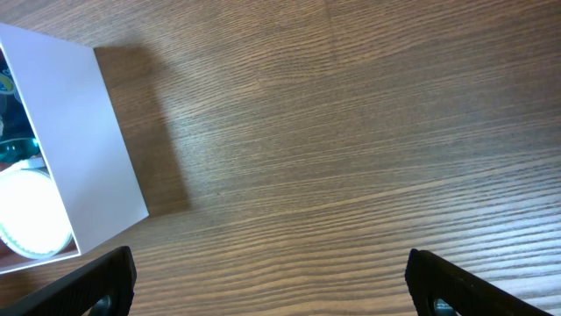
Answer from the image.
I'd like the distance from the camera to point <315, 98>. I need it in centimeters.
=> 26.7 centimeters
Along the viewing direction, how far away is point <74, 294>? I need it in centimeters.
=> 6.5 centimeters
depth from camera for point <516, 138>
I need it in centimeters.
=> 24.3 centimeters
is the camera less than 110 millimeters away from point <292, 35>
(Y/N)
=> N
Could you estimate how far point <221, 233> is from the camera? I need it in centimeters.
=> 30.5 centimeters
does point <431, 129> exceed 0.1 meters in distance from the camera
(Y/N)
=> Y
